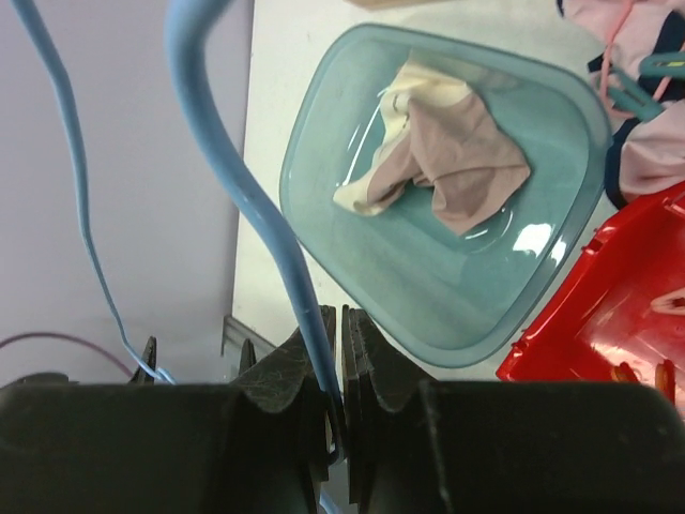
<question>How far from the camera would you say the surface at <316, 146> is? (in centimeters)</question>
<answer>around 54 cm</answer>
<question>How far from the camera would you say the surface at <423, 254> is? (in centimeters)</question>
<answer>around 48 cm</answer>
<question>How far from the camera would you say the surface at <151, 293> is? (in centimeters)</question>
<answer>around 77 cm</answer>
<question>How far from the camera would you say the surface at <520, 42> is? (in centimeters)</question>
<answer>around 38 cm</answer>
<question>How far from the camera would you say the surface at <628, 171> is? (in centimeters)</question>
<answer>around 25 cm</answer>
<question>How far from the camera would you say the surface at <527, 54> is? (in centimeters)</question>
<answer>around 38 cm</answer>
